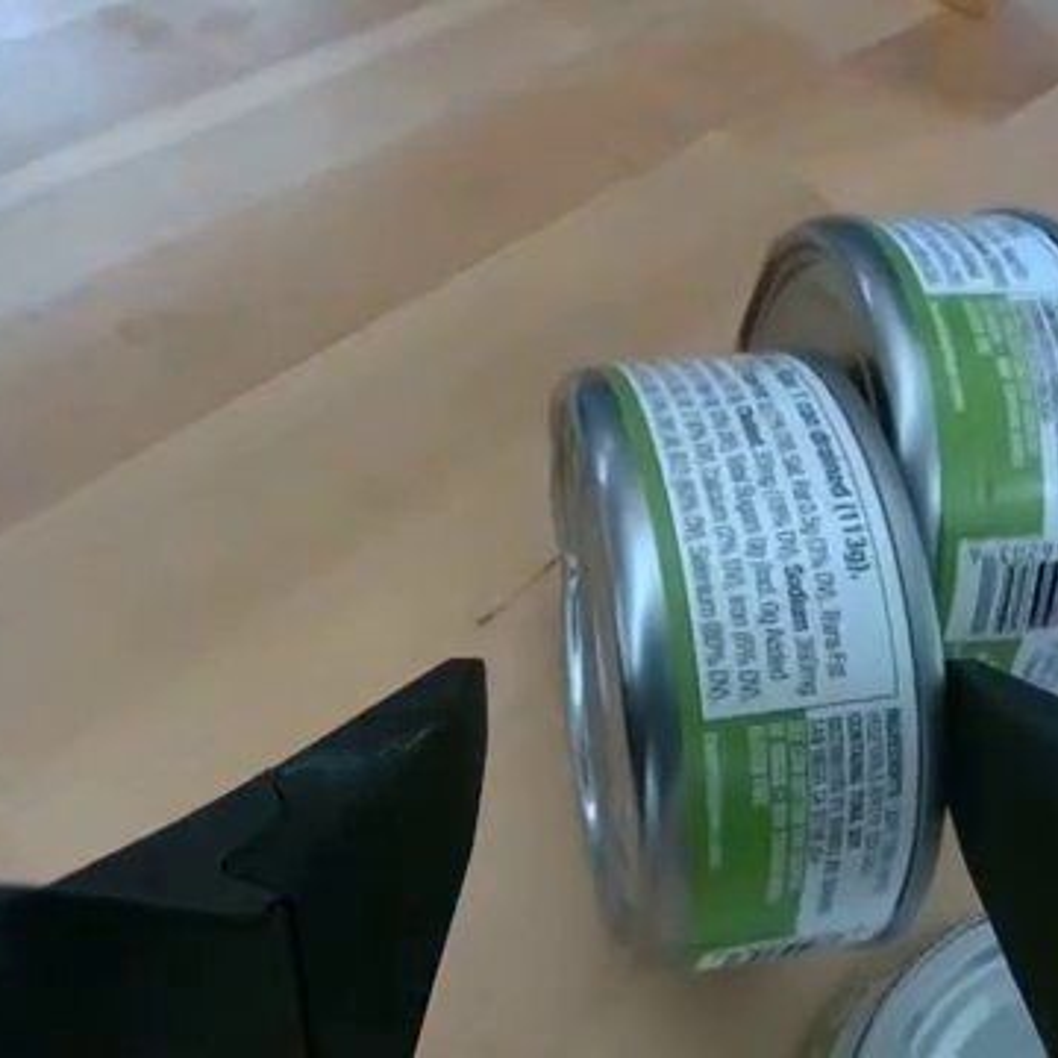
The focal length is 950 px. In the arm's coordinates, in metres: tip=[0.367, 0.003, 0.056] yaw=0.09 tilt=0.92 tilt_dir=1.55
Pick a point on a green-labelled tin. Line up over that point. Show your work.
Green-labelled tin: at (750, 612)
Where the gripper would land: (686, 703)
Error right in the image ≈ 0.003 m
Error up in the image ≈ 0.005 m
Image right, in the arm's axes = (cos(yaw), sin(yaw)) = (cos(0.09), sin(0.09)) = (0.996, 0.090)
Image up, in the arm's axes = (-sin(yaw), cos(yaw)) = (-0.090, 0.996)
Move = error right × image right + error up × image up = 0.003 × (0.996, 0.090) + 0.005 × (-0.090, 0.996) = (0.003, 0.005) m
Goal = tip + move = (0.367, 0.003) + (0.003, 0.005) = (0.370, 0.008) m
Length of the move = √(0.003² + 0.005²) = 0.006 m
Lined up before moving (within 0.02 m)? 0.006 < 0.02, so yes
